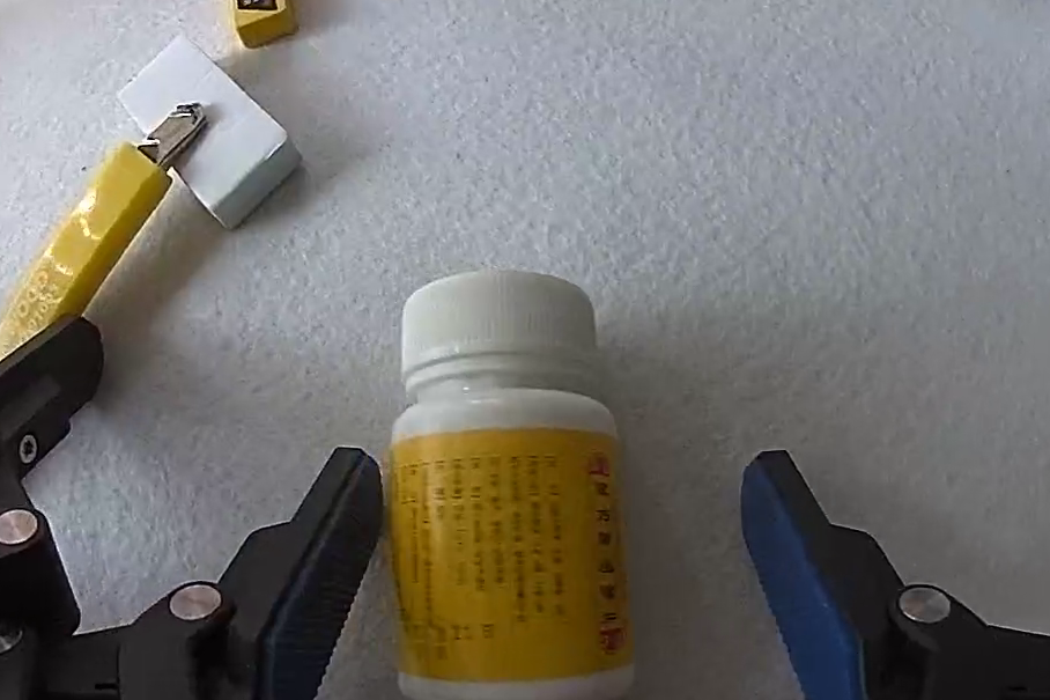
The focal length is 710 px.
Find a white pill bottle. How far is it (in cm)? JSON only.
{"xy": [505, 535], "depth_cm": 9.1}
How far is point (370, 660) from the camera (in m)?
0.11
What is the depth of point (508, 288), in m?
0.10
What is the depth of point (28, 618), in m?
0.07
